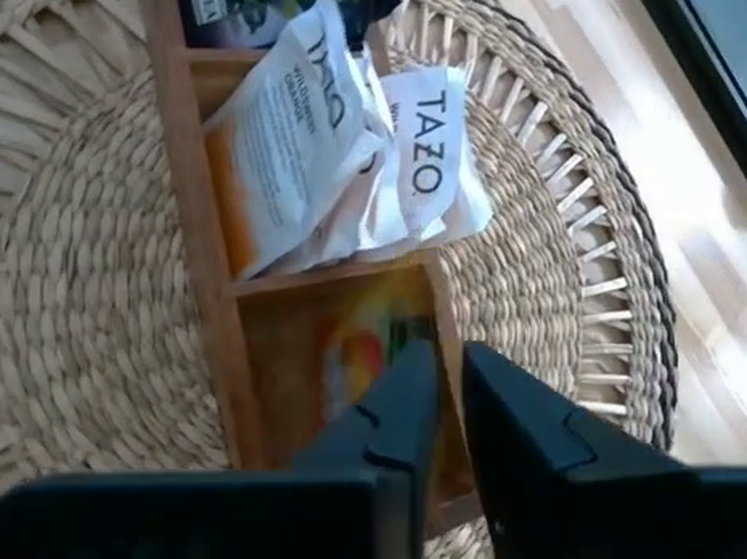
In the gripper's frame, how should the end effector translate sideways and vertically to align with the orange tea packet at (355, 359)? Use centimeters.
2.7 cm left; 3.0 cm down
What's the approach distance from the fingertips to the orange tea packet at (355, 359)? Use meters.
around 0.052 m
